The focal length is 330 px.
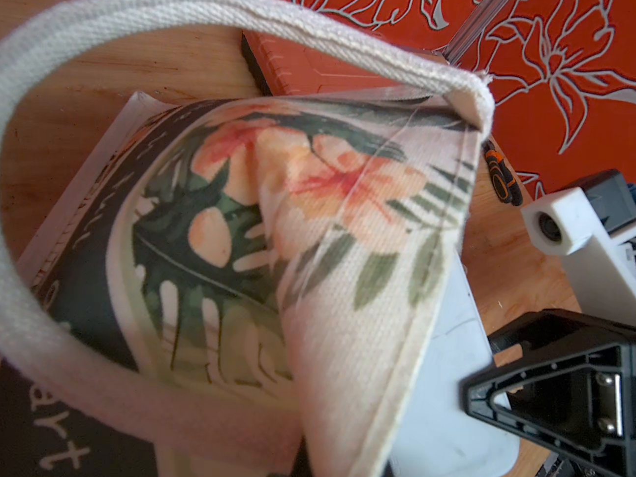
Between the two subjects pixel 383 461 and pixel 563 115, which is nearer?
pixel 383 461

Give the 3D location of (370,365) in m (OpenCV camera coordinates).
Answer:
(0.012, 0.027, 0.073)

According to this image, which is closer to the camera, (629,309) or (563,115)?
(629,309)

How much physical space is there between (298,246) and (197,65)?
0.438 metres

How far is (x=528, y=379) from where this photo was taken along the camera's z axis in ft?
0.579

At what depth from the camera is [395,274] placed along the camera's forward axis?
0.079 meters

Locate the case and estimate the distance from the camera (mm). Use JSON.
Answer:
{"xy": [441, 416], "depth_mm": 179}

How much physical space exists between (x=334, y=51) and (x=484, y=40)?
894mm

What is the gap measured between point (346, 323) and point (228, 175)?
0.230 feet

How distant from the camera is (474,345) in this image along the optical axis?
182 millimetres

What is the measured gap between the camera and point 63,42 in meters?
0.110

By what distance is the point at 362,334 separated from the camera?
0.249ft

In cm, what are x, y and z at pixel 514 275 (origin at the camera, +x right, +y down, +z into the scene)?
(33.6, 5.9, 54.7)

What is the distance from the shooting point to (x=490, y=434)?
18.0 cm

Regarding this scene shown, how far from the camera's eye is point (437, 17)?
0.744 m

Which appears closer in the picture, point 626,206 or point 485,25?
point 626,206

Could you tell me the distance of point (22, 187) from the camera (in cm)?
30.0

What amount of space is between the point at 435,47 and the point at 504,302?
2.105ft
